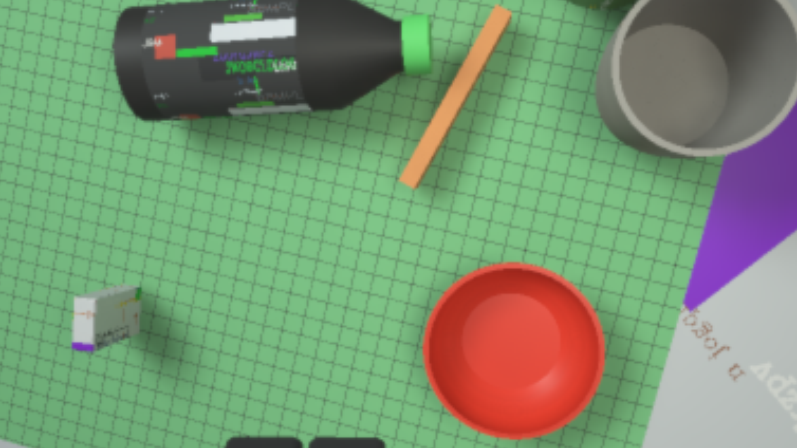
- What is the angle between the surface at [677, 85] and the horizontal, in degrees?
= 0
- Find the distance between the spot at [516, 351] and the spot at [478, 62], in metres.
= 0.159
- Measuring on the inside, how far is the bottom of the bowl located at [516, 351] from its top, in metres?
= 0.026
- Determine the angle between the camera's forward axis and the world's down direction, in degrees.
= 7
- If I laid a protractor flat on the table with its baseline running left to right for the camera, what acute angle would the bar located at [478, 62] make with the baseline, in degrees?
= 61
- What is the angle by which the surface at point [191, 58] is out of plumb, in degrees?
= 82
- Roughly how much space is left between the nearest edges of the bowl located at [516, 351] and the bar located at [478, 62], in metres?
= 0.054
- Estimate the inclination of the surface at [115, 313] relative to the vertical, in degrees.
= 0
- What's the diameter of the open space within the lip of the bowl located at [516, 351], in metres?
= 0.088
